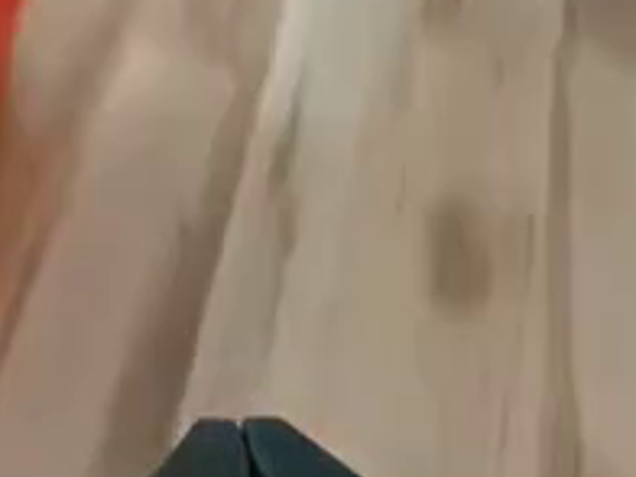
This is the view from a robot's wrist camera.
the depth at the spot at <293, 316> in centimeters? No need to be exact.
27
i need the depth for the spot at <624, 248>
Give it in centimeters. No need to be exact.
32
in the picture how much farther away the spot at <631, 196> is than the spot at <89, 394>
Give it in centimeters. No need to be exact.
8
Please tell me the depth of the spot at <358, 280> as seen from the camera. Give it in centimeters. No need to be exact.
29
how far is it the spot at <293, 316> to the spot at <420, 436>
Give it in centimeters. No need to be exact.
4
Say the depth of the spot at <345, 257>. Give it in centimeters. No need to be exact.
29
